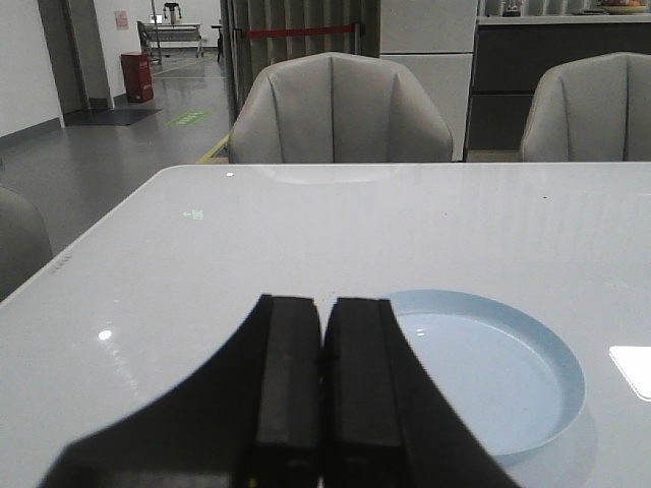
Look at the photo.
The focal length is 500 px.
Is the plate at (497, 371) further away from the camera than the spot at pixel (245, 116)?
nope
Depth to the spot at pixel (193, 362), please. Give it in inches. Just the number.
15.9
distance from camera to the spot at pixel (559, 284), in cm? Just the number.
50.5
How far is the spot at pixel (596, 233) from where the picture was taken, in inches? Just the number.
24.2
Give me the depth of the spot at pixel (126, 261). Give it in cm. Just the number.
57.7
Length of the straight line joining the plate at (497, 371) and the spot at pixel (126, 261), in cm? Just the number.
41.4
